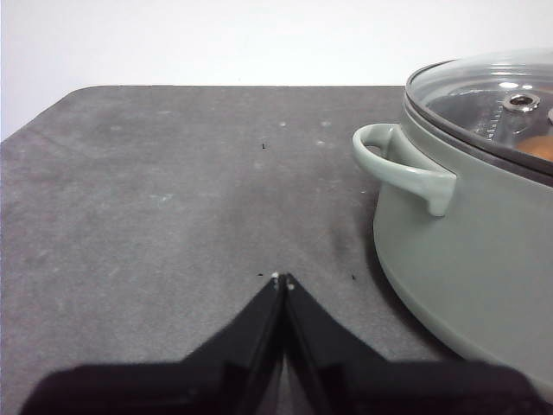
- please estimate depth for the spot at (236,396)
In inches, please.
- 2.5 inches
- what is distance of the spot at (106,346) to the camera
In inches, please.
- 9.9 inches
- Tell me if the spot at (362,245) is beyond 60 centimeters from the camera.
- no
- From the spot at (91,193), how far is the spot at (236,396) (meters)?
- 0.394 meters
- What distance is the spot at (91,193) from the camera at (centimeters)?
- 40.6 centimeters
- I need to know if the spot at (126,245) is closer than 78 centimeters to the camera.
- yes
